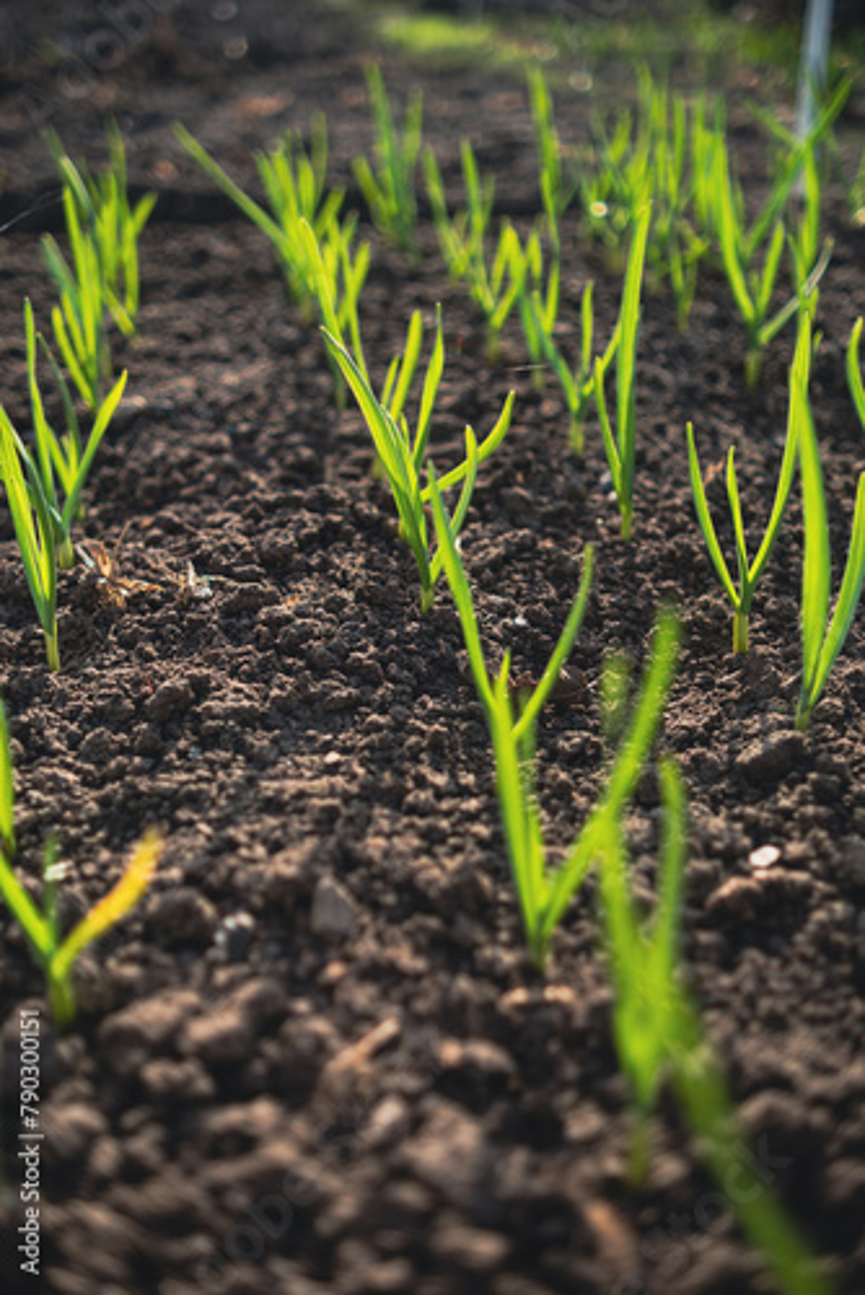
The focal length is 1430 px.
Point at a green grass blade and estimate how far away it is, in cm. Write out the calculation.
Pixel: (814, 555)
Edges: (804, 394), (809, 708)
Span in the image = √((809 - 804)² + (708 - 394)²) = 314 px
Real span ≈ 11.8 cm
Depth = focal length × real span / span in the image = 1430 × 11.8 / 314 = 53.7 cm
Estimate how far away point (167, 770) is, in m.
0.60
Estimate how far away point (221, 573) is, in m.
0.72
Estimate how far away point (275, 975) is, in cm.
51.8
